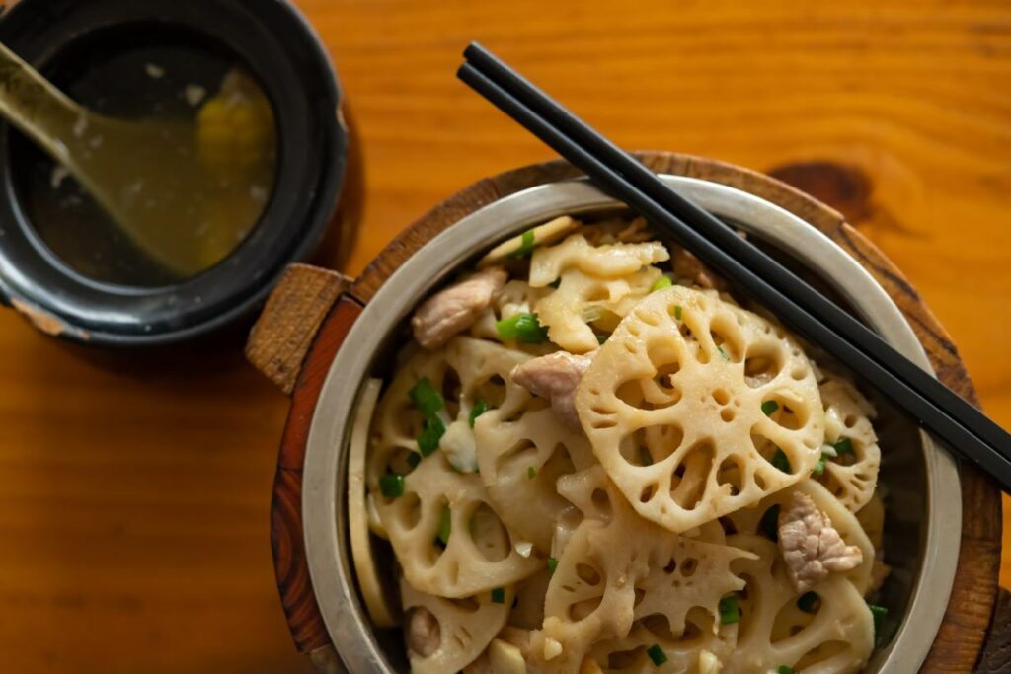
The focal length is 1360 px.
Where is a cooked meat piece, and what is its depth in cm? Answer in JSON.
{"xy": [813, 545], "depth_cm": 37.6}
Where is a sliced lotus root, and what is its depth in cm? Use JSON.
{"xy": [700, 408], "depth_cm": 36.7}
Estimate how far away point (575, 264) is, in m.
0.404
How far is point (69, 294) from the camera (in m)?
0.483
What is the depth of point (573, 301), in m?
0.397
